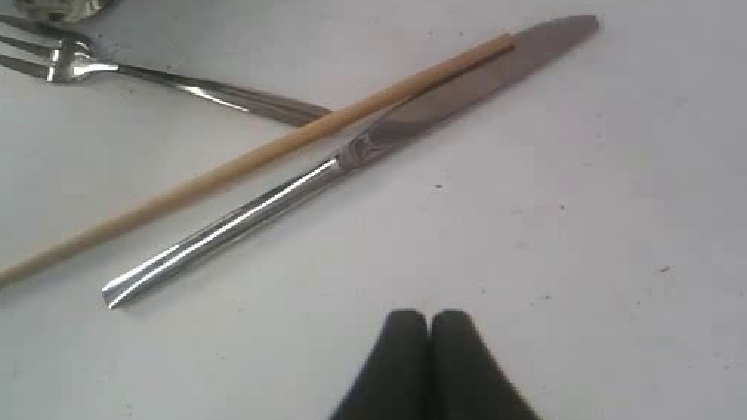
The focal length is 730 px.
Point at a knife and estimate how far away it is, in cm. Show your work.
Pixel: (539, 45)
Endpoints: (107, 304), (588, 15)
Size in pixels = √((588 − 107)² + (304 − 15)²) = 561 px
Real size ≈ 21.3 cm
Depth = focal length × real size / size in pixels = 730 × 21.3 / 561 = 27.7 cm
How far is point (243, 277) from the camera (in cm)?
27.7
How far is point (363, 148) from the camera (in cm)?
27.3
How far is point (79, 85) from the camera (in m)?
0.306
